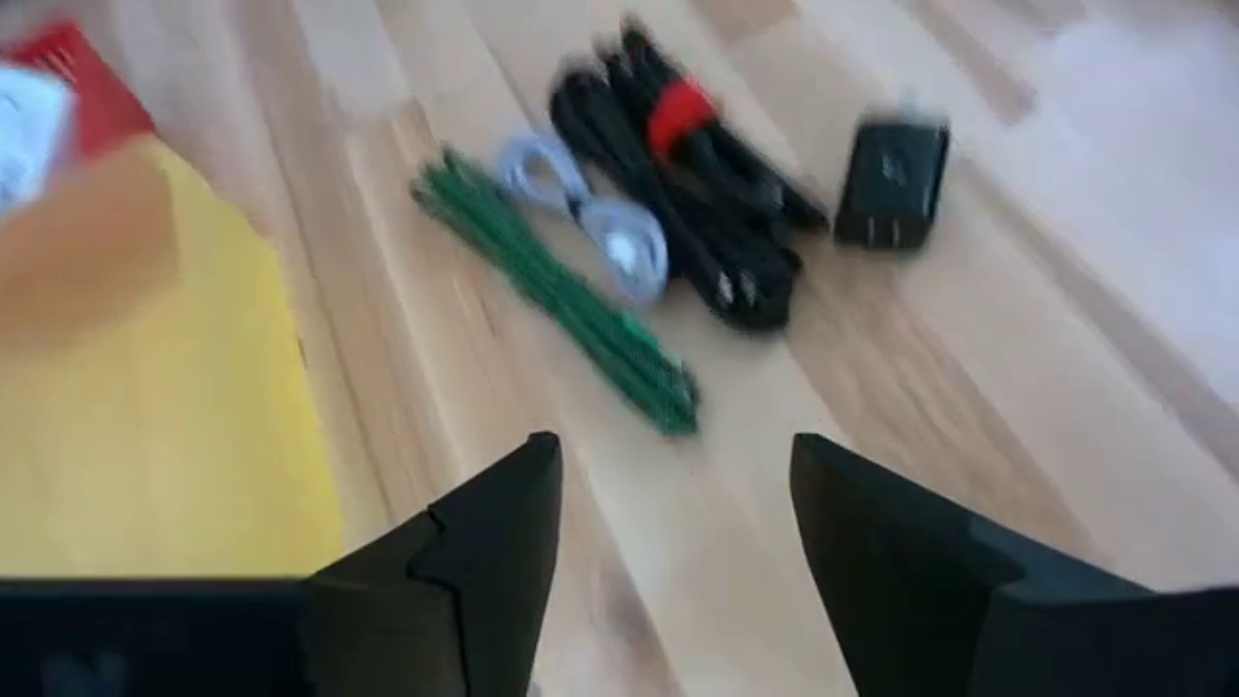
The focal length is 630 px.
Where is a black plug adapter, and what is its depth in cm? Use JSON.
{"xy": [887, 210], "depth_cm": 20.9}
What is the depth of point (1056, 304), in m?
0.216
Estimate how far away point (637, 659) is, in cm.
20.6
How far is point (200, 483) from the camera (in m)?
0.266
